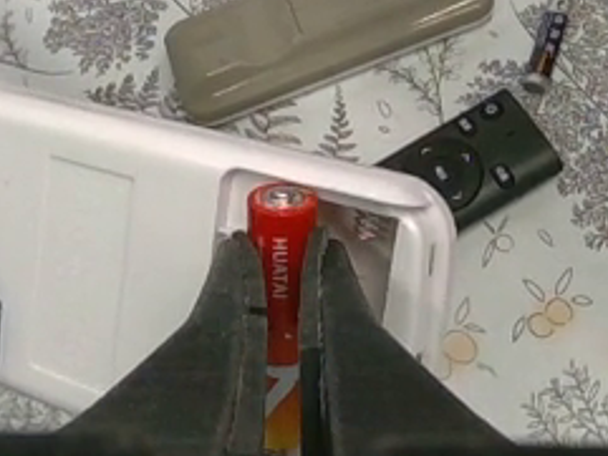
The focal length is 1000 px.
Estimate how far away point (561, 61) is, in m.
0.387
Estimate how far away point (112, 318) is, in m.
0.163
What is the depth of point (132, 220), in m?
0.159
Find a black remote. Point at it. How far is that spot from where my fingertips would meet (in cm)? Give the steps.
Where the fingertips would meet: pixel (289, 264), depth ≈ 14.9 cm
Black remote: pixel (485, 157), depth ≈ 36.1 cm
Ahead = object depth - fingertip depth = 36.1 - 14.9 = 21.2 cm
Right of the fingertips ≈ 6.9 cm
Down from the fingertips ≈ -1.2 cm
Distance = √(ahead² + right² + down²) = √(21.2² + 6.9² + (-1.2)²) = 22.3 cm
